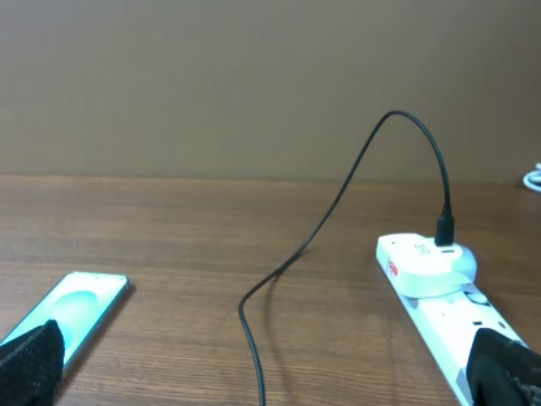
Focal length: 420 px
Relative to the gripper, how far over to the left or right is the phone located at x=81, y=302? Left 170 millimeters
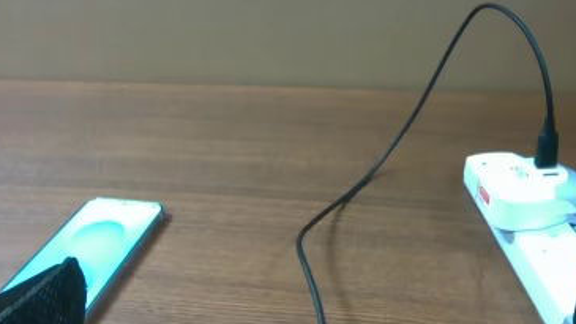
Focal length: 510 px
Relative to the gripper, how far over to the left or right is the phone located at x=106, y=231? Left 172 millimeters
